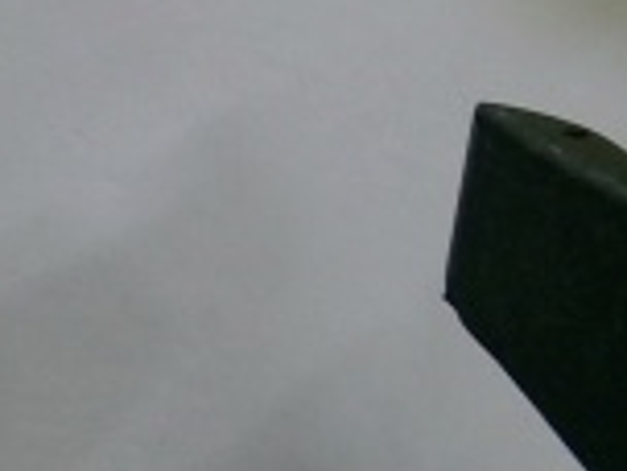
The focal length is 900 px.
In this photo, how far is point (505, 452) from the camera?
146mm

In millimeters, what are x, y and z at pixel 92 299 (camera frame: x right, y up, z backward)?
(-31, -9, -123)

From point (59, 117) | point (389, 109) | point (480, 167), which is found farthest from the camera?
point (389, 109)

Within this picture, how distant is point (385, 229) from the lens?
0.15 metres

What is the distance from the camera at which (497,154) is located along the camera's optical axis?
10.6 cm

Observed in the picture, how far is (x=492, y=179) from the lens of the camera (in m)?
0.11

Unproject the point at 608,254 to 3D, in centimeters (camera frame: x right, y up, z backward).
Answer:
(2.6, -0.1, -9.0)

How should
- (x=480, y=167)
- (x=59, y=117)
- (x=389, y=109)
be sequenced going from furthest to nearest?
1. (x=389, y=109)
2. (x=59, y=117)
3. (x=480, y=167)

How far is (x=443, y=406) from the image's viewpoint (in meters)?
0.14

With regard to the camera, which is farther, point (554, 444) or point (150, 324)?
point (554, 444)

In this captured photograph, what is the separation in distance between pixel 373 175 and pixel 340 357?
35 millimetres

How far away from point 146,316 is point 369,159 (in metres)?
0.05

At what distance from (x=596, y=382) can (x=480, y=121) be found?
0.106 feet

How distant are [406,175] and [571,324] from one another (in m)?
0.07

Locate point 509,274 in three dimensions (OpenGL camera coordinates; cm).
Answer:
(2.0, -0.4, -10.4)

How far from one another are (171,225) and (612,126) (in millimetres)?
102

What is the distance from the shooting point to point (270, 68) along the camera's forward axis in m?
0.16

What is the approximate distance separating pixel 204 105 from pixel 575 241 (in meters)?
0.07

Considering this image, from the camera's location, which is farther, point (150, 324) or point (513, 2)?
point (513, 2)

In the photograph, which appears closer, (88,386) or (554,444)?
(88,386)

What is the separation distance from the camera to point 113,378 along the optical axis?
0.12 m

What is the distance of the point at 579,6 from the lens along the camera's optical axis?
21.0 cm

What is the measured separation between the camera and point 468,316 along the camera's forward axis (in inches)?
4.49
